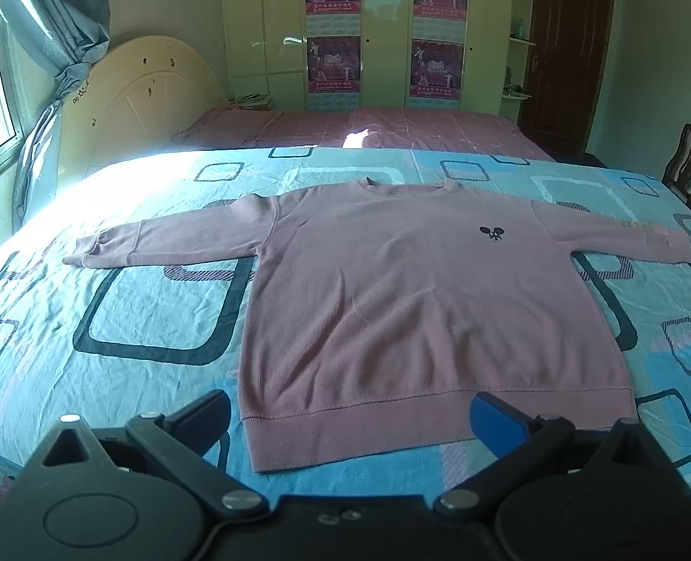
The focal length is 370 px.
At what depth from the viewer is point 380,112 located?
2050mm

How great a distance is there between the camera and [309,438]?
333mm

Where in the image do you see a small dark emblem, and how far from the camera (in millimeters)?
(493, 234), 615 millimeters

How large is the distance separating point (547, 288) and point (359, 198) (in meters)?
0.38

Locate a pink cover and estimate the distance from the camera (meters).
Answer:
(361, 129), 1.801 meters

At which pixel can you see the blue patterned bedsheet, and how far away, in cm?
(113, 367), 39.4 cm

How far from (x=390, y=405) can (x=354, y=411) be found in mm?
38

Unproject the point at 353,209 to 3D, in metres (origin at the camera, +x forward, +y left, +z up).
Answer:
(0.669, -0.014, 0.131)

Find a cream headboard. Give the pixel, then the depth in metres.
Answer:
(138, 99), 1.369 metres

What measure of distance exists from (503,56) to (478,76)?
0.28 metres

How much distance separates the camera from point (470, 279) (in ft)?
1.71

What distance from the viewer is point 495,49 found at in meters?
2.28

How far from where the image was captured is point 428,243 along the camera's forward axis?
1.934 feet

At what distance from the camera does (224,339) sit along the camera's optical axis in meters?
0.44

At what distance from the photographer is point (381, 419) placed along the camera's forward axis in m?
0.35

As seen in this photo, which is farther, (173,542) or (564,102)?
(564,102)

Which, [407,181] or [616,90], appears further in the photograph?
[616,90]

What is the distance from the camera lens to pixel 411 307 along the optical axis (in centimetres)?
47.2

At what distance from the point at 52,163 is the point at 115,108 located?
45.0cm

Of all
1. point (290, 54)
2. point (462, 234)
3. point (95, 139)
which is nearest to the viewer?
point (462, 234)

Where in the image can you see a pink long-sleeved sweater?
(401, 297)

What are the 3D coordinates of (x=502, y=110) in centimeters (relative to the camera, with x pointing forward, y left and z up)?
(278.6, -135.3, 151.1)
